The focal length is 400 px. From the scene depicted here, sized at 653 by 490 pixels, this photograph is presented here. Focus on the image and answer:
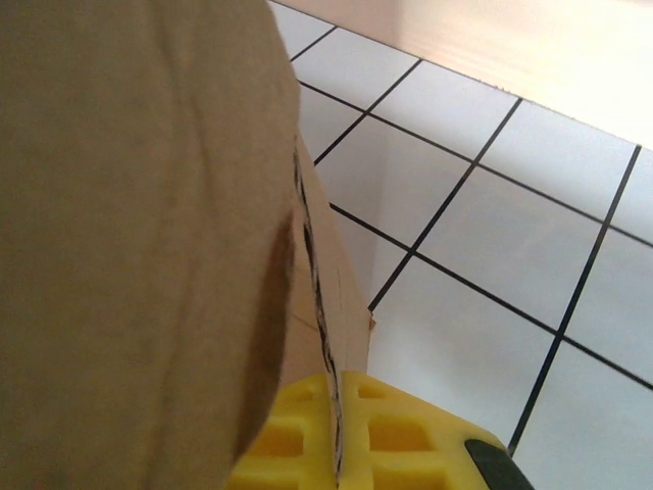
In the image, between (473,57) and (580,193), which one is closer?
(580,193)

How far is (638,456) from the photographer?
201 mm

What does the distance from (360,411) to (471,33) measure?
14.35 inches

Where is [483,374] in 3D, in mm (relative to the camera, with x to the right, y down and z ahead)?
(87, 69, 223)

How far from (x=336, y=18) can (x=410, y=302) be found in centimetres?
32.0

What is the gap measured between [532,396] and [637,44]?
25.6 centimetres

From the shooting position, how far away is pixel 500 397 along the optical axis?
0.710ft

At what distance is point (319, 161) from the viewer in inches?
12.27

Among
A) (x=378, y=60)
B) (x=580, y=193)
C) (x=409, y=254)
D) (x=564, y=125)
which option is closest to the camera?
(x=409, y=254)

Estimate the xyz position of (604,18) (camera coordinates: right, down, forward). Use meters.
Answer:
(0.196, -0.162, 0.282)

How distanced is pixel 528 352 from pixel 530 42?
0.247 m

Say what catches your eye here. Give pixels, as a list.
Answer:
- box (134,203)

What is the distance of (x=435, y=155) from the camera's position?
0.315m

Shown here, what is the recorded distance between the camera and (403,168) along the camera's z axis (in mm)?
308

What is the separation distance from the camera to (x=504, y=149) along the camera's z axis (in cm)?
31.9

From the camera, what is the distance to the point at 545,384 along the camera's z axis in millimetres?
220

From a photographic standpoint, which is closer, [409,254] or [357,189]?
[409,254]

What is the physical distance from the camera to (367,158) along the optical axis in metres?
0.313
